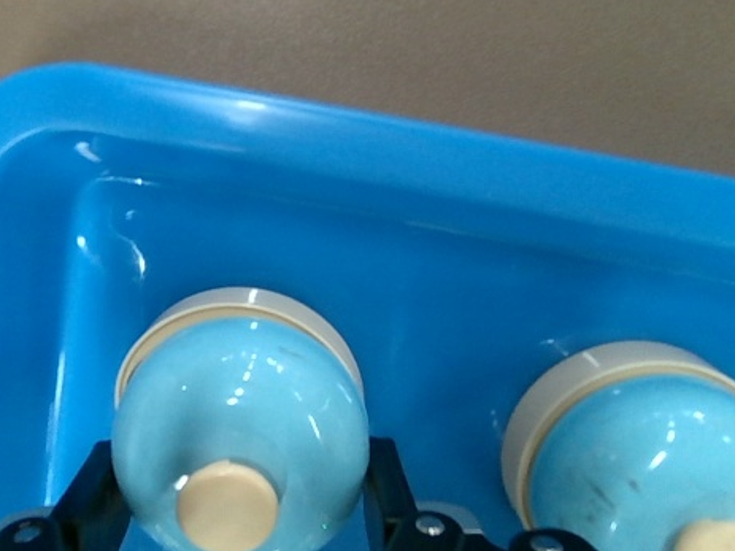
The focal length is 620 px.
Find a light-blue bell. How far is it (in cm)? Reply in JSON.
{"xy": [242, 442], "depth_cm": 12.2}
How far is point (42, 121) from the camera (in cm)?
12.8
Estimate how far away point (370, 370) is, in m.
0.165
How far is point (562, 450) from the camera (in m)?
0.144
